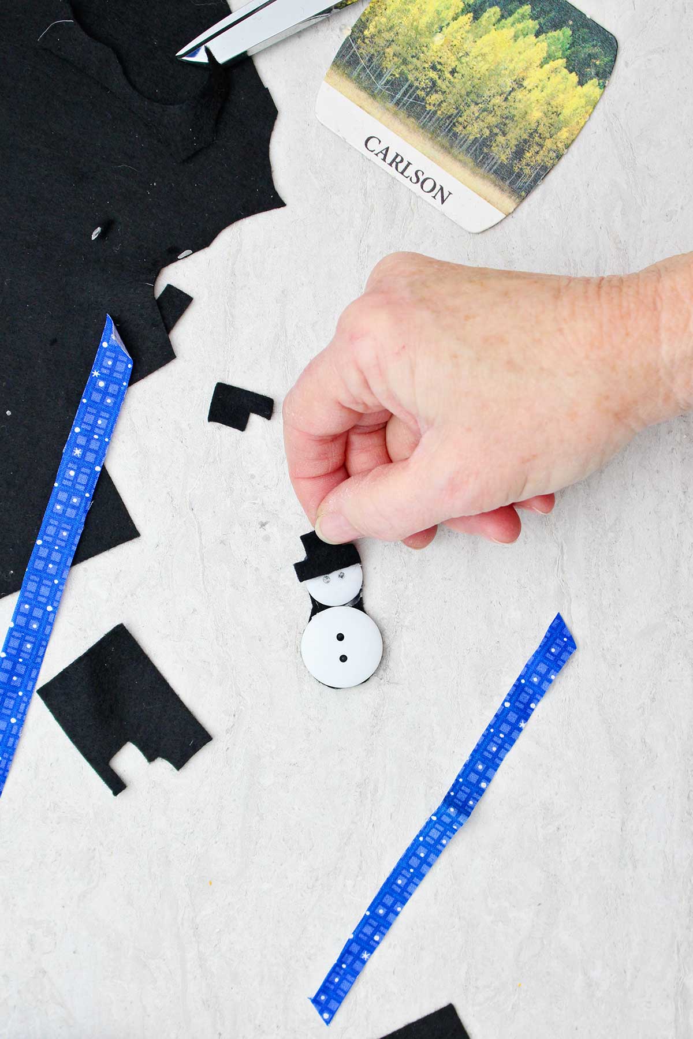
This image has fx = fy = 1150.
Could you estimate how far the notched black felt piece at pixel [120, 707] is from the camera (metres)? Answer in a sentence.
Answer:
The distance from the camera to the notched black felt piece at pixel [120, 707] is 0.467 metres.
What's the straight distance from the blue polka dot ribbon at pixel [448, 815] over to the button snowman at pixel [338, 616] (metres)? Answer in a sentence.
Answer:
A straight line from the blue polka dot ribbon at pixel [448, 815] to the button snowman at pixel [338, 616] would be 0.092 metres long.
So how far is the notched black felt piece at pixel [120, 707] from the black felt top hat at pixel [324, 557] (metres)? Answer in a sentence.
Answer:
The distance separating the notched black felt piece at pixel [120, 707] and the black felt top hat at pixel [324, 557] is roughly 0.103 metres.
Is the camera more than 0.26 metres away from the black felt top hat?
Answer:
Yep
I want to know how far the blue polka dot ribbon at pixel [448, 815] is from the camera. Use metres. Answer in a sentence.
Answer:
From where the picture was taken, the blue polka dot ribbon at pixel [448, 815] is about 0.465 metres away.
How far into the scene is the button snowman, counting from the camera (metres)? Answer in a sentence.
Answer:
The picture puts the button snowman at a depth of 0.464 metres.
